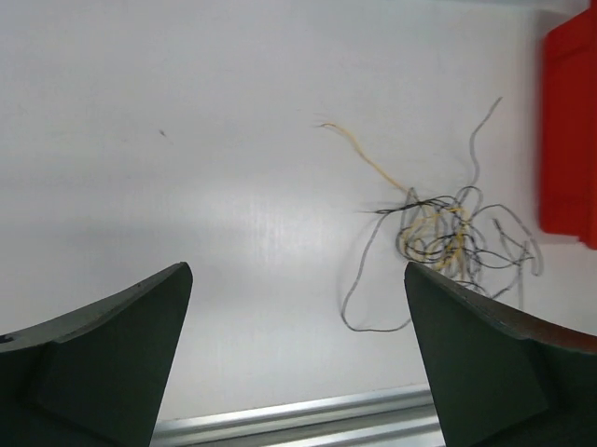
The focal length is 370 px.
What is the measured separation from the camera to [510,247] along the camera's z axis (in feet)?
1.475

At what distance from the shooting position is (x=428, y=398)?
1.414ft

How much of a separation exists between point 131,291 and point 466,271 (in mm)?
418

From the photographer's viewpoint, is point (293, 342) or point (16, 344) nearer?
point (16, 344)

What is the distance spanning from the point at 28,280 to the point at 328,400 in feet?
1.036

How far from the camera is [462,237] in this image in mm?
431

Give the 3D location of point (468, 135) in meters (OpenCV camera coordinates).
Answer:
(0.221, -0.118, 0.431)

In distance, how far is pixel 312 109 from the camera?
1.251ft

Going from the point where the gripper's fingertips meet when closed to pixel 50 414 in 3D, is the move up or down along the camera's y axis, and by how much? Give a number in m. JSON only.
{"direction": "down", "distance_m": 0.017}

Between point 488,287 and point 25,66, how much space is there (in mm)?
534

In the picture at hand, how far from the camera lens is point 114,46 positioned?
1.096 ft

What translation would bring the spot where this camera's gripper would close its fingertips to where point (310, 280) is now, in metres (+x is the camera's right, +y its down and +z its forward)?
(0.027, 0.033, 0.237)

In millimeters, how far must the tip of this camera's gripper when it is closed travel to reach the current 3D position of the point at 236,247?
222

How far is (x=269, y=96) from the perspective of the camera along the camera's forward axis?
370mm

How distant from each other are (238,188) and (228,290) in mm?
101

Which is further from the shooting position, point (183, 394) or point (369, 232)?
point (369, 232)

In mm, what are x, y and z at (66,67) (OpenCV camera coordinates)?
(-193, -147, 325)

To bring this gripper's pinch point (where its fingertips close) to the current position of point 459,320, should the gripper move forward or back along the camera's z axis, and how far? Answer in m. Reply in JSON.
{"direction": "back", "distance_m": 0.051}

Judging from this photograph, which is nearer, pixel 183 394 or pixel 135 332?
pixel 135 332

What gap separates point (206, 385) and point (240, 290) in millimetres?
100

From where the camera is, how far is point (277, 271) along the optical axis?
0.377 metres

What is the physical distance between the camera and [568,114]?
418 millimetres

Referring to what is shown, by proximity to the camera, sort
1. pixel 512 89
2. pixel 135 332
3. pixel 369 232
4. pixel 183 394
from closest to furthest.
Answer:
pixel 135 332, pixel 183 394, pixel 369 232, pixel 512 89

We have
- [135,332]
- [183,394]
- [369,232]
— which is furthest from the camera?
[369,232]

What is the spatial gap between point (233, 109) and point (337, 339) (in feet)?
0.866

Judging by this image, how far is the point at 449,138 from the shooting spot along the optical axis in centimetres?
42.4

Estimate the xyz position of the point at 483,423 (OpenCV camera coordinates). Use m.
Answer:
(0.047, 0.045, 0.085)
